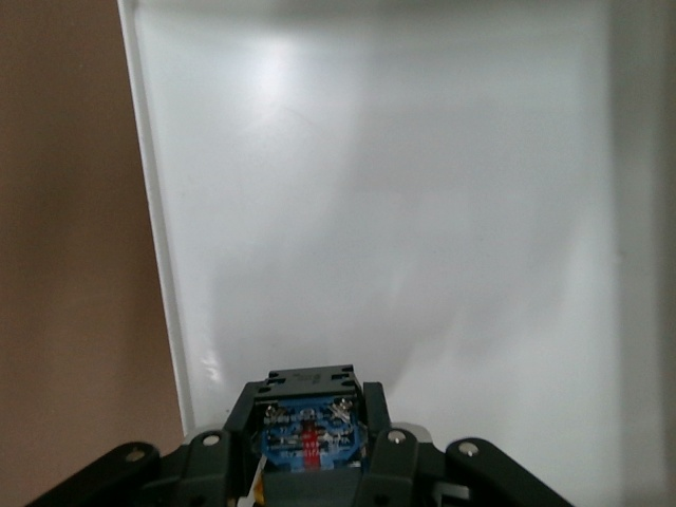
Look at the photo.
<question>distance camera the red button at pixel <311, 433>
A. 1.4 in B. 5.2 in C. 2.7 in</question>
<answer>B</answer>
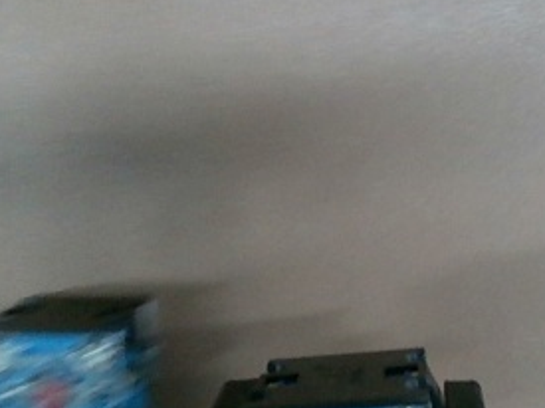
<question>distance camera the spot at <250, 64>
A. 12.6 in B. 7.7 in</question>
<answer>B</answer>
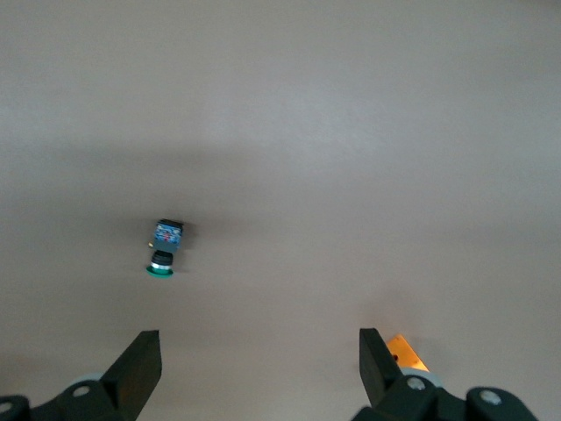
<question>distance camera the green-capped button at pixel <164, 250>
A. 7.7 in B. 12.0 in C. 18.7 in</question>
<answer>C</answer>
